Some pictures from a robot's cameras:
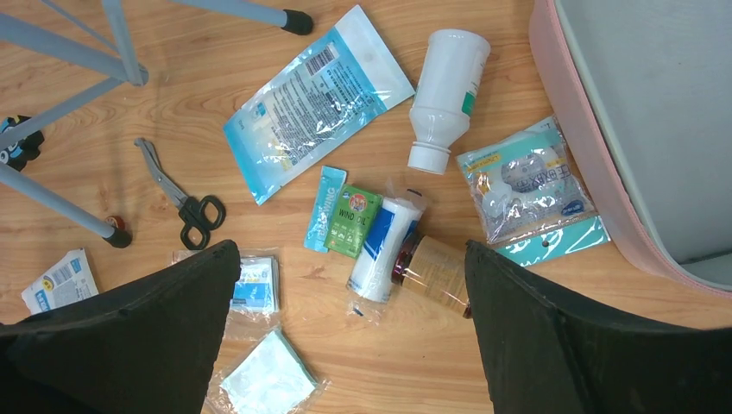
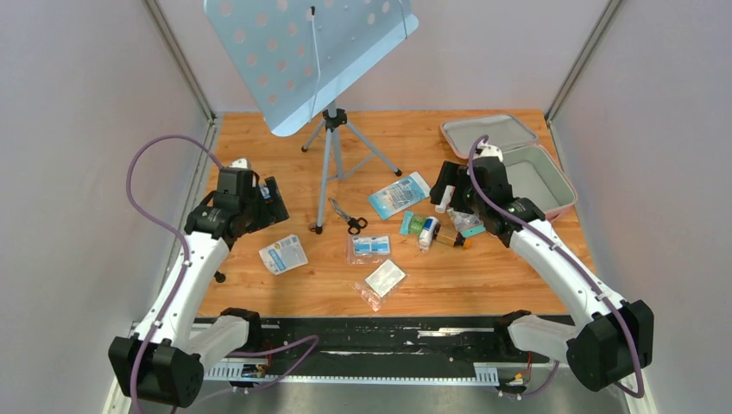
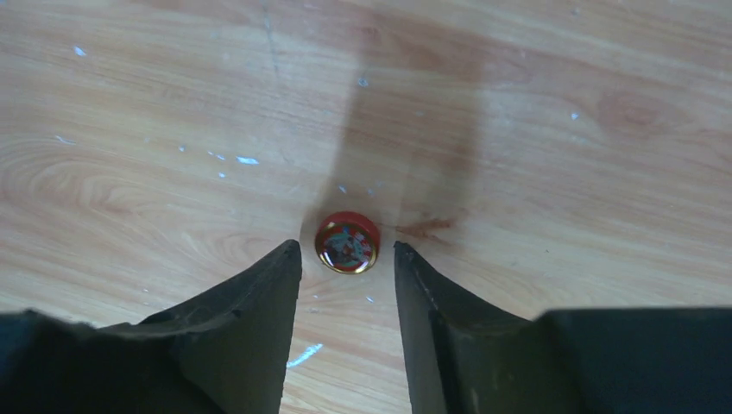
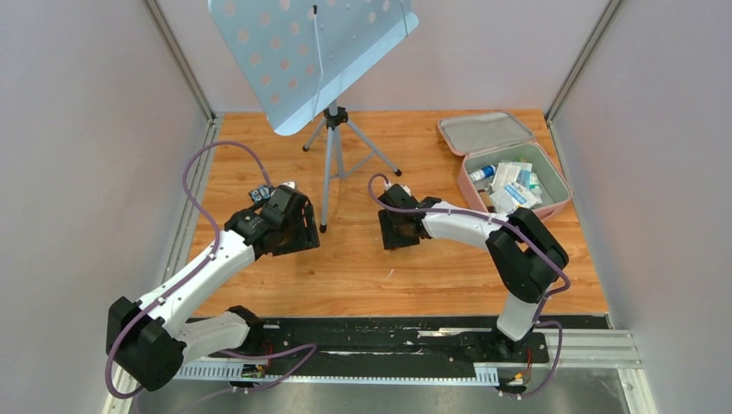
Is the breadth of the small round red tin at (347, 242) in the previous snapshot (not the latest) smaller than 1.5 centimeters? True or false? false
